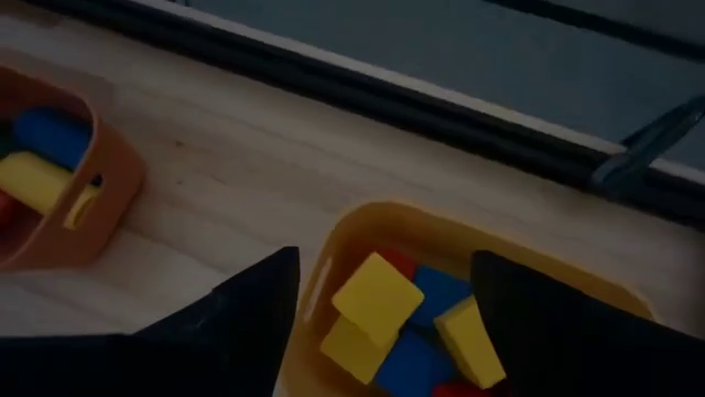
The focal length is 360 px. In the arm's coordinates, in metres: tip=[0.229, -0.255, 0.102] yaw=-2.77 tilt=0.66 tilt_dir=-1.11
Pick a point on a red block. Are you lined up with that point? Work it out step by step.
Red block: pixel (408, 264)
Going straight down, the gripper lands at: (387, 277)
Error right in the picture ≈ 0.012 m
Error up in the picture ≈ 0.009 m
Picture right, in the arm's axes = (cos(yaw), sin(yaw)) = (cos(-2.77), sin(-2.77)) = (-0.932, -0.363)
Picture up, in the arm's axes = (-sin(yaw), cos(yaw)) = (0.363, -0.932)
Move = error right × picture right + error up × picture up = 0.012 × (-0.932, -0.363) + 0.009 × (0.363, -0.932) = (-0.008, -0.013) m
Target = tip + move = (0.229, -0.255) + (-0.008, -0.013) = (0.221, -0.268) m
Length of the move = √((-0.008)² + (-0.013)²) = 0.015 m
Lined up (within 0.02 m)? 0.015 < 0.02, so yes
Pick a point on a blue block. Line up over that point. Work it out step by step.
Blue block: pixel (446, 290)
Going straight down, the gripper lands at: (387, 277)
Error right in the picture ≈ 0.031 m
Error up in the picture ≈ -0.005 m
Picture right, in the arm's axes = (cos(yaw), sin(yaw)) = (cos(-2.77), sin(-2.77)) = (-0.932, -0.363)
Picture up, in the arm's axes = (-sin(yaw), cos(yaw)) = (0.363, -0.932)
Move = error right × picture right + error up × picture up = 0.031 × (-0.932, -0.363) + (-0.005) × (0.363, -0.932) = (-0.031, -0.007) m
Target = tip + move = (0.229, -0.255) + (-0.031, -0.007) = (0.198, -0.262) m
Length of the move = √((-0.031)² + (-0.007)²) = 0.032 m
Lined up before the move (within 0.02 m)? 0.032 ≥ 0.02, so no
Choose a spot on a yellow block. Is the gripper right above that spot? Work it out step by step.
Yellow block: pixel (378, 299)
Going straight down, the gripper lands at: (387, 277)
Error right in the picture ≈ -0.004 m
Error up in the picture ≈ -0.009 m
Picture right, in the arm's axes = (cos(yaw), sin(yaw)) = (cos(-2.77), sin(-2.77)) = (-0.932, -0.363)
Picture up, in the arm's axes = (-sin(yaw), cos(yaw)) = (0.363, -0.932)
Move = error right × picture right + error up × picture up = -0.004 × (-0.932, -0.363) + (-0.009) × (0.363, -0.932) = (0.000, 0.010) m
Target = tip + move = (0.229, -0.255) + (0.000, 0.010) = (0.229, -0.245) m
Length of the move = √(0.000² + 0.010²) = 0.010 m
Lined up (within 0.02 m)? 0.010 < 0.02, so yes
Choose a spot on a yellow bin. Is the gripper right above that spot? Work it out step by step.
Yellow bin: pixel (442, 242)
Going straight down, the gripper lands at: (387, 277)
Error right in the picture ≈ 0.029 m
Error up in the picture ≈ 0.020 m
Picture right, in the arm's axes = (cos(yaw), sin(yaw)) = (cos(-2.77), sin(-2.77)) = (-0.932, -0.363)
Picture up, in the arm's axes = (-sin(yaw), cos(yaw)) = (0.363, -0.932)
Move = error right × picture right + error up × picture up = 0.029 × (-0.932, -0.363) + 0.020 × (0.363, -0.932) = (-0.020, -0.029) m
Target = tip + move = (0.229, -0.255) + (-0.020, -0.029) = (0.209, -0.284) m
Length of the move = √((-0.020)² + (-0.029)²) = 0.035 m
Lined up (within 0.02 m)? 0.035 ≥ 0.02, so no
